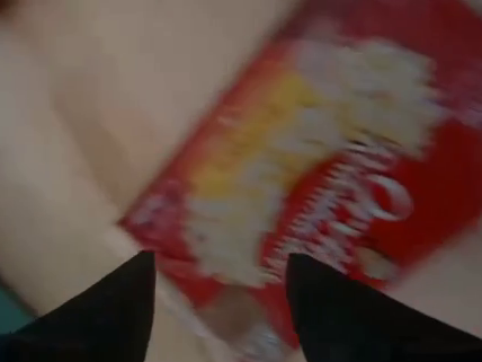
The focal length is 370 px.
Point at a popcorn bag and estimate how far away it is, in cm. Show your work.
Pixel: (375, 133)
Opposite edges: (259, 54), (424, 257)
Span in pixels = sqrt((424 - 259)**2 + (257 - 54)**2) = 262 px
True span ~ 10.7 cm
Depth = focal length * true span / span in pixels = 370 * 10.7 / 262 = 15.1 cm
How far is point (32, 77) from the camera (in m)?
0.212
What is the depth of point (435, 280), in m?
0.150
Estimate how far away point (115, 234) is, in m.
0.208
